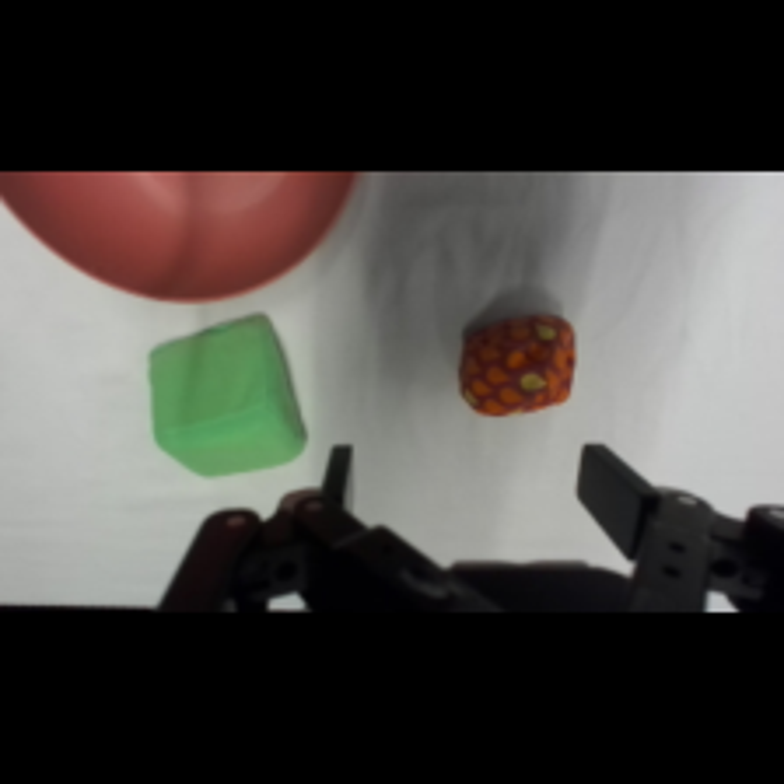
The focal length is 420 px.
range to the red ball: 9.2 in
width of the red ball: 2.5 in
